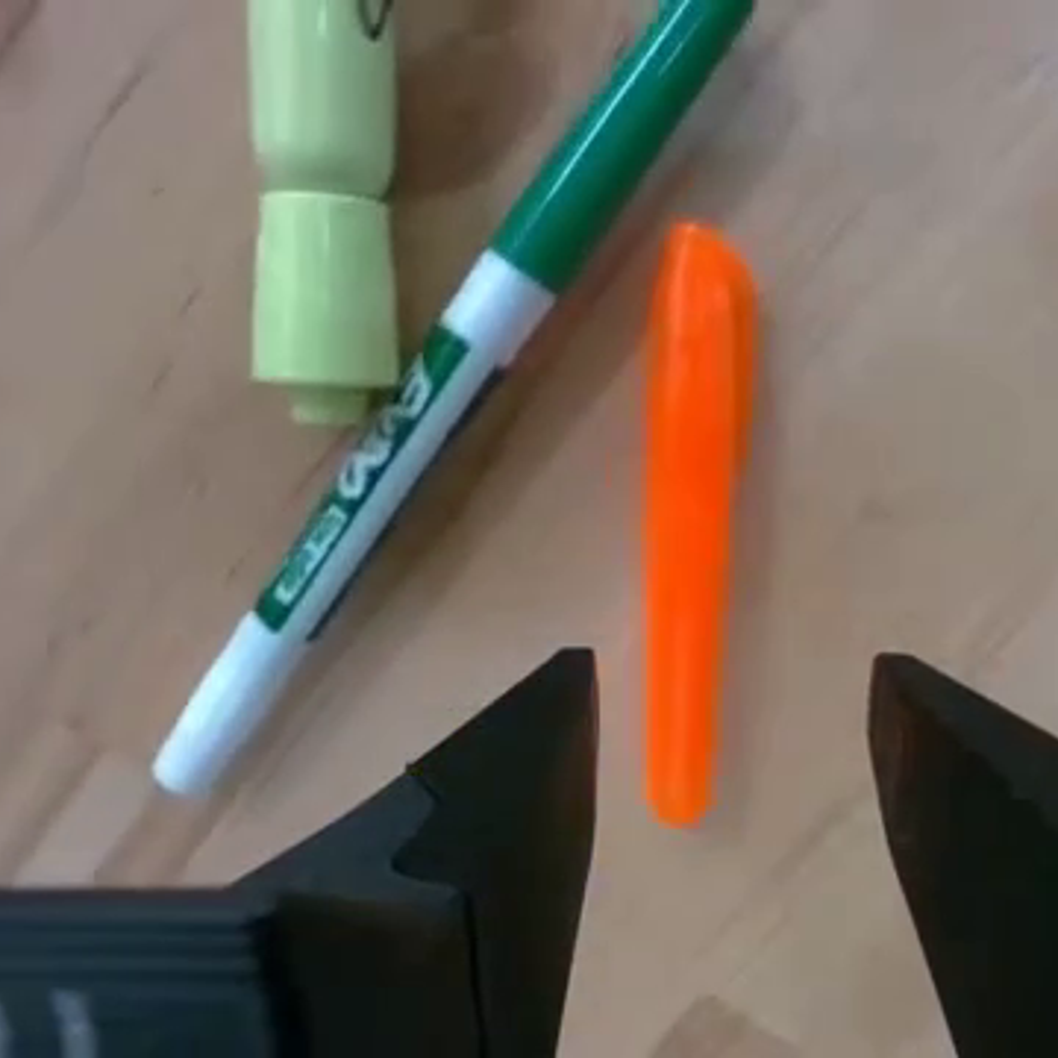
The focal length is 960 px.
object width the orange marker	0.013m
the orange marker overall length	0.091m
